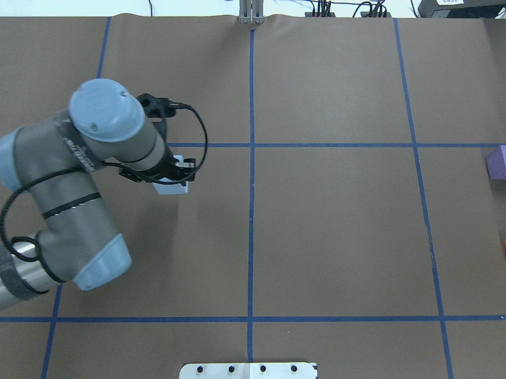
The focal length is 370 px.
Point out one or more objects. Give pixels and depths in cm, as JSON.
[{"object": "black cables at top", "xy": [320, 9], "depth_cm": 113.6}, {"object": "black device", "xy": [428, 9], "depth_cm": 115.4}]
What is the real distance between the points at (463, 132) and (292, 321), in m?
0.627
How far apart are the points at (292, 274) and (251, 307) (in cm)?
11.1
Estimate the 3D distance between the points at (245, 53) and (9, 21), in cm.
66.5
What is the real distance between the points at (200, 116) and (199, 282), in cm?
40.7
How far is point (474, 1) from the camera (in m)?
1.131
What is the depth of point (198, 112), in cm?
92.2
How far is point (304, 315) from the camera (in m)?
0.762
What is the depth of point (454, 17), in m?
1.057
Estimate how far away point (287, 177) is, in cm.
87.0
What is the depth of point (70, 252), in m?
0.458
